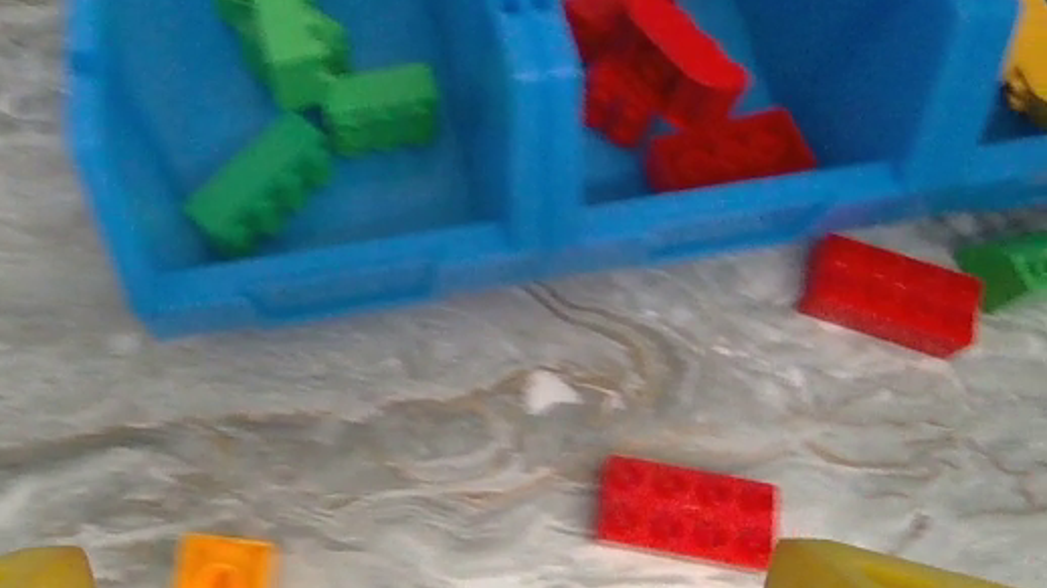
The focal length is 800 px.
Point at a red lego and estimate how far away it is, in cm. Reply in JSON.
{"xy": [882, 294], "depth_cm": 32.4}
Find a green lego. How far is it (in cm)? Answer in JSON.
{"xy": [249, 199], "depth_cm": 32.2}
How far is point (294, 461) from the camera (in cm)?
31.7
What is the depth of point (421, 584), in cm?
29.9
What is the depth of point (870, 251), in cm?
33.1
